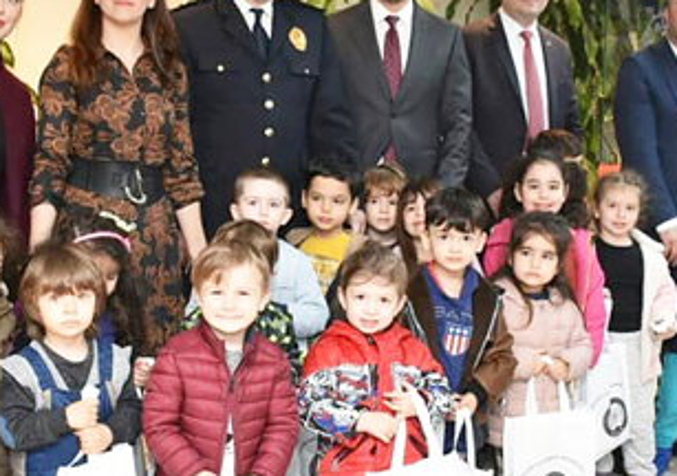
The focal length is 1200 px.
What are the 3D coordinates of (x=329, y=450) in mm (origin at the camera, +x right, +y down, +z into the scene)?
(-21, 512, 2861)

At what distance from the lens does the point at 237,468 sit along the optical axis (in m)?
2.67

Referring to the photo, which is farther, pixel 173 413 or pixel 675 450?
pixel 675 450

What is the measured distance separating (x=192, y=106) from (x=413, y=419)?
3.89ft

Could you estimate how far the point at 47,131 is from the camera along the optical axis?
10.0ft

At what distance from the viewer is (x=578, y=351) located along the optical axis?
3.40 m

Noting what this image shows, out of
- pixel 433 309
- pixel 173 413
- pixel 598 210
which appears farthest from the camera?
pixel 598 210

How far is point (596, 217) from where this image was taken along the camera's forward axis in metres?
3.90

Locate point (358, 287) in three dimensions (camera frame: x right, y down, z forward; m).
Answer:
(0.05, 0.12, 2.85)

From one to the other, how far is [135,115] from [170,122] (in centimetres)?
10

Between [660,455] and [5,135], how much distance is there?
7.90 ft

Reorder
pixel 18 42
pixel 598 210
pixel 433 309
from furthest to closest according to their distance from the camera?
pixel 18 42 → pixel 598 210 → pixel 433 309

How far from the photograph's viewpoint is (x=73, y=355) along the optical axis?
105 inches

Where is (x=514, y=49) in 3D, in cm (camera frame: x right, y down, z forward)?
(62, -66, 426)

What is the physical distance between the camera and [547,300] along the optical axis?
11.2 ft

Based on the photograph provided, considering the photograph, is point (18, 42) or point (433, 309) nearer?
point (433, 309)

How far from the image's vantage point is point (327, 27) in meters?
3.74

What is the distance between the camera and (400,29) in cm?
401

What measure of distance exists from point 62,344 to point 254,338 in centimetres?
43

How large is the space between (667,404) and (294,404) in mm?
1821

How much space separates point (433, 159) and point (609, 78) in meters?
3.54

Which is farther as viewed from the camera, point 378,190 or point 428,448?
point 378,190

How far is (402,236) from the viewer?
347 centimetres
